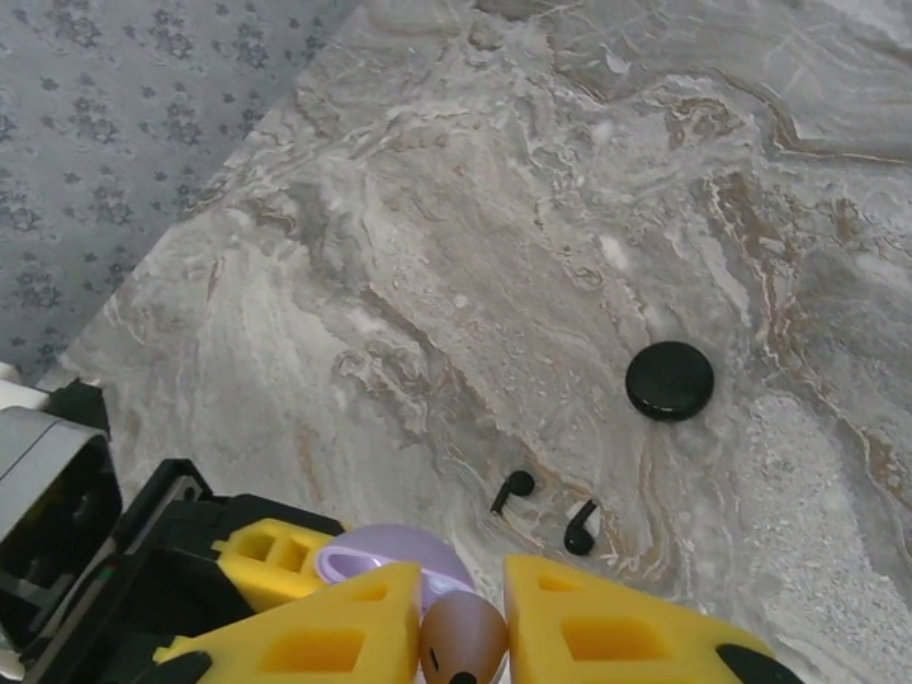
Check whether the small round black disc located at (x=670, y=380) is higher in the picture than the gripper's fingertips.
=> yes
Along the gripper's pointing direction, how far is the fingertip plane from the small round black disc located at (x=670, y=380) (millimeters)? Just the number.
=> 231
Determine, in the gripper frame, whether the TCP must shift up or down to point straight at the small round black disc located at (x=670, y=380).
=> down
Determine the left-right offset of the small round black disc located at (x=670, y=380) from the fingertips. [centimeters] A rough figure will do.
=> right by 12
